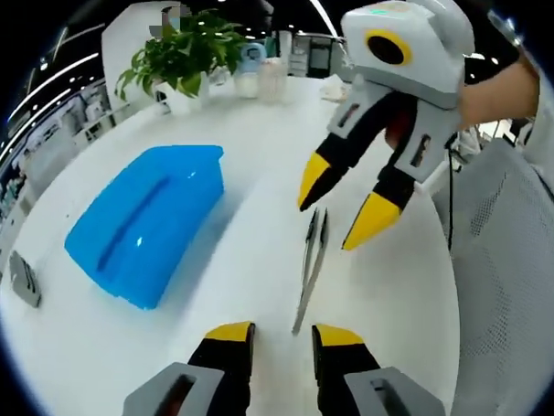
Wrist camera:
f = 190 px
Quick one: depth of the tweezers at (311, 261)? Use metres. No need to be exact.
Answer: 0.15 m.
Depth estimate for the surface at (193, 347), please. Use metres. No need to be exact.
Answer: 0.10 m.
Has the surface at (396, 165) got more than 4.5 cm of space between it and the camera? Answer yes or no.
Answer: Yes.
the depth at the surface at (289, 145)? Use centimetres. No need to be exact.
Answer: 30 cm.
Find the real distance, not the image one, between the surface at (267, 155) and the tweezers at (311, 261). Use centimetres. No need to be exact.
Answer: 18 cm.
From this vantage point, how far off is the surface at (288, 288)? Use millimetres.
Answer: 138 mm.
